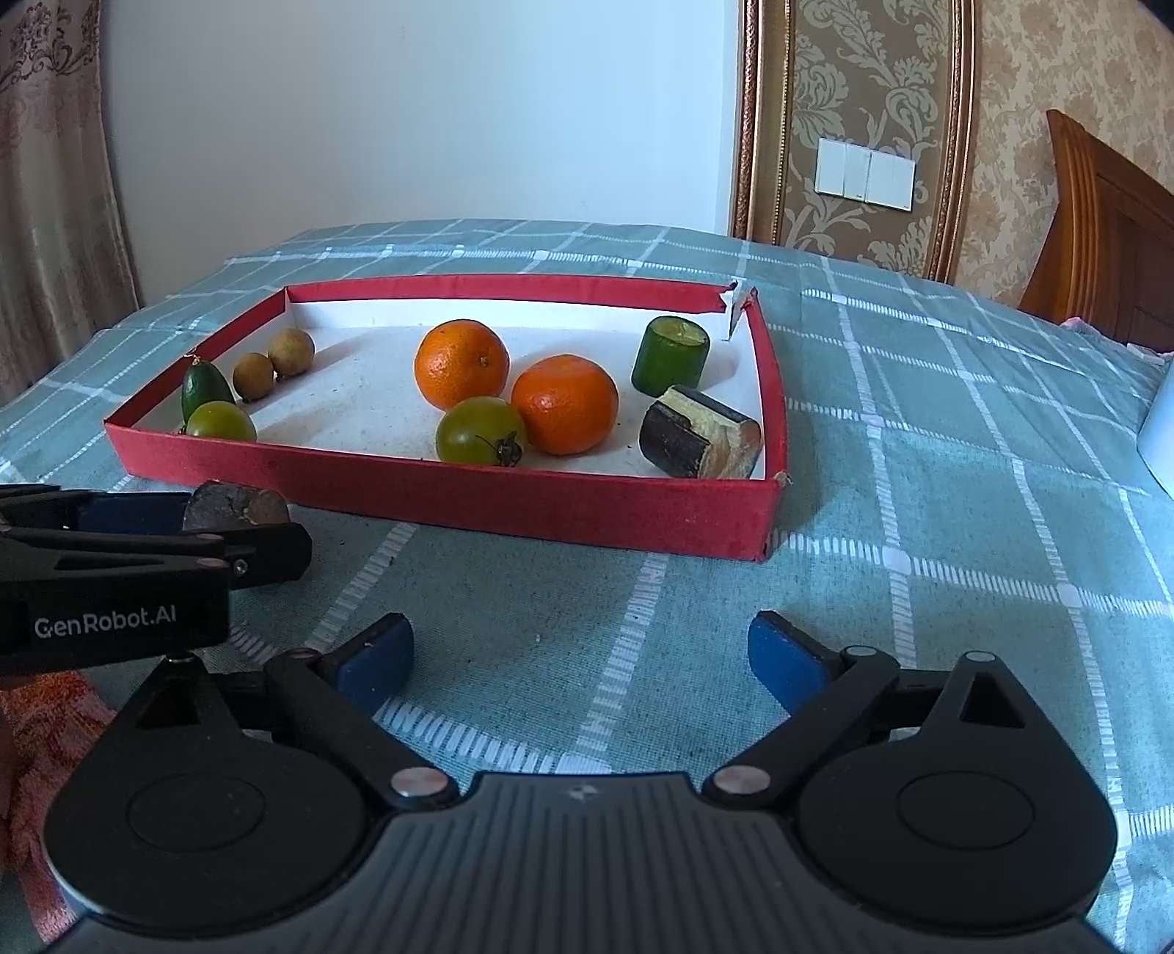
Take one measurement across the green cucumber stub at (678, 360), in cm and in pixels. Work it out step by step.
Physical span ≈ 3.2 cm
Opposite edges: (639, 349), (703, 368)
Span in pixels = sqrt((703 - 639)^2 + (368 - 349)^2) = 67 px
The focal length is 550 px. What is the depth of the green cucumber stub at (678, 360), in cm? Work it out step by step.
Depth = focal length * physical span / span in pixels = 550 * 3.2 / 67 = 26.3 cm
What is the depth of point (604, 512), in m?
0.175
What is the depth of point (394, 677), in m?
0.120
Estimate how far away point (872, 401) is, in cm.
27.4
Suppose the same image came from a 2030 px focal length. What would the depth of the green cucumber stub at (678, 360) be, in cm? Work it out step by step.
Depth = focal length * physical span / span in pixels = 2030 * 3.2 / 67 = 97.0 cm
